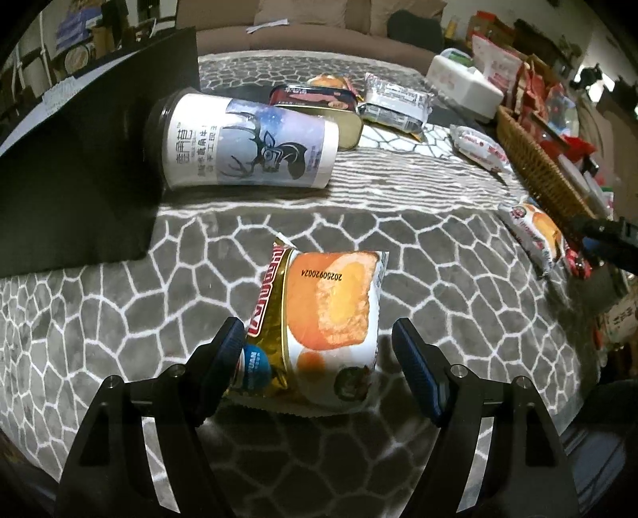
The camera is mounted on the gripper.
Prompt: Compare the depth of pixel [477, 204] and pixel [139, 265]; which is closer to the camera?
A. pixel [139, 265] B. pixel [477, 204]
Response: A

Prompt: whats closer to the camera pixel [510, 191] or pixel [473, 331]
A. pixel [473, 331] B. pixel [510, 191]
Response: A

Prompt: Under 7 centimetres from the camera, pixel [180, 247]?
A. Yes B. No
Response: B

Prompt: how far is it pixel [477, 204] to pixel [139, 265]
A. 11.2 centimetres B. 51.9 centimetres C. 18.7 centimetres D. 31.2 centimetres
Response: D

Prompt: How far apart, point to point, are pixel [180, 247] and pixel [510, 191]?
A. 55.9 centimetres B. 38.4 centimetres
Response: B

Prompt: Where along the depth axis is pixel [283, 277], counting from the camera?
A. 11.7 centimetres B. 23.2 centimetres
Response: A

